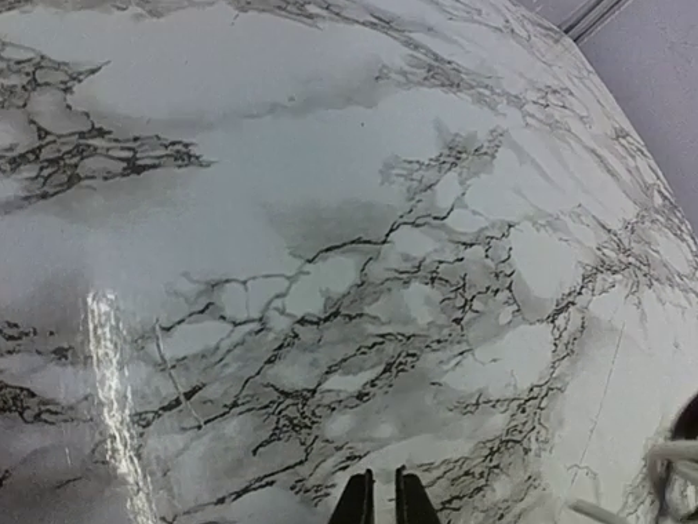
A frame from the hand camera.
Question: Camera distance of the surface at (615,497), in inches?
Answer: 6.7

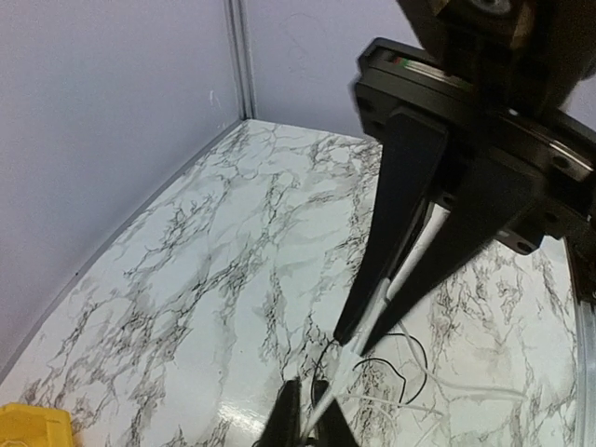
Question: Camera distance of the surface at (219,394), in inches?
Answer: 11.6

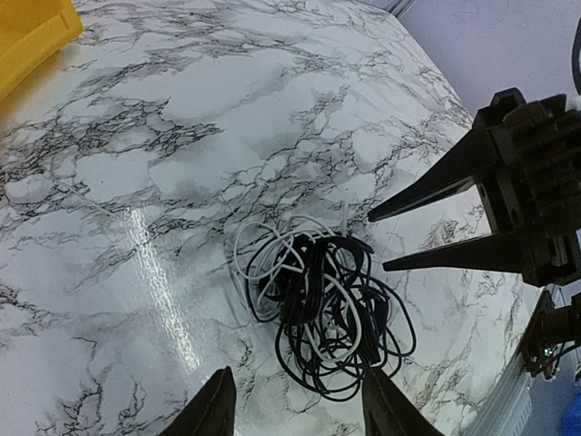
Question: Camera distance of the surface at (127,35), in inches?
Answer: 9.5

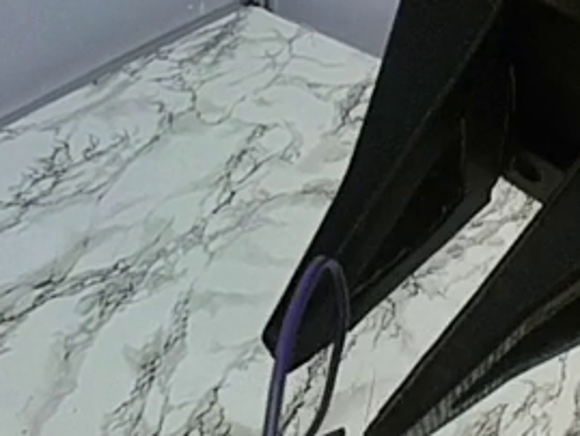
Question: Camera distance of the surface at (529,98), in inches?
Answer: 5.8

